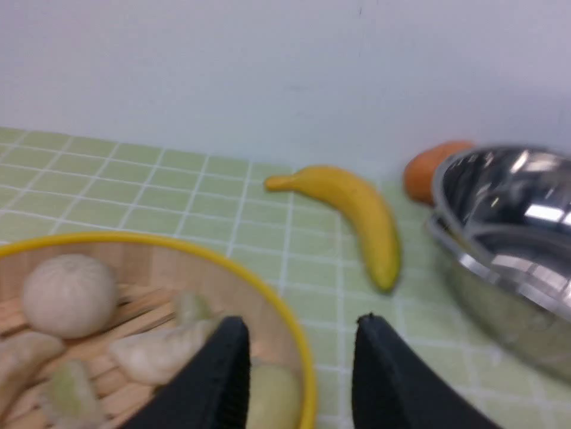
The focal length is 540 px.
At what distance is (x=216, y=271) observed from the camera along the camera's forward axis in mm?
354

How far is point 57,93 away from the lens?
1.835 ft

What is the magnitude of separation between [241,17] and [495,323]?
354 mm

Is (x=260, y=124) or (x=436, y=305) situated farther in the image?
(x=260, y=124)

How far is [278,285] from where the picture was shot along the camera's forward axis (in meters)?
0.42

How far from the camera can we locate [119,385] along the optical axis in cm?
29.0

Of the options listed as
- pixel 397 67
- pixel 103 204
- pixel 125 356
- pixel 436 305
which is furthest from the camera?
pixel 397 67

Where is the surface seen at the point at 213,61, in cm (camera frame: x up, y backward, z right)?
(15.3, -54.0, -7.1)

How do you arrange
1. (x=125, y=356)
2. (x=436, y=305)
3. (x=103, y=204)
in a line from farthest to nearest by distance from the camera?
1. (x=103, y=204)
2. (x=436, y=305)
3. (x=125, y=356)

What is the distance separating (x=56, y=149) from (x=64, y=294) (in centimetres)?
29.9

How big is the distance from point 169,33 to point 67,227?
21.4 cm

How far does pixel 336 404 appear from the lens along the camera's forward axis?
335mm

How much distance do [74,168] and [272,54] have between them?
224 mm

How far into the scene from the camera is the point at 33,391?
273 mm

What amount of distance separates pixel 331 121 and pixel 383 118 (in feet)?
0.18

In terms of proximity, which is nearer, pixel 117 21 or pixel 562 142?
pixel 117 21

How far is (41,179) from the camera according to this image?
0.50 m

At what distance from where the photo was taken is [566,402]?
0.37 m

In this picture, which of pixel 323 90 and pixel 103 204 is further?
pixel 323 90

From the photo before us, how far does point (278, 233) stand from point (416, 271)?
0.13 m

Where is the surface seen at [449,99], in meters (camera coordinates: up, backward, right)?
(0.120, -0.563, 0.172)

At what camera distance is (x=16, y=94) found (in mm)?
559

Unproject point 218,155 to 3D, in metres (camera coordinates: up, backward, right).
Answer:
(0.065, -0.598, -0.074)
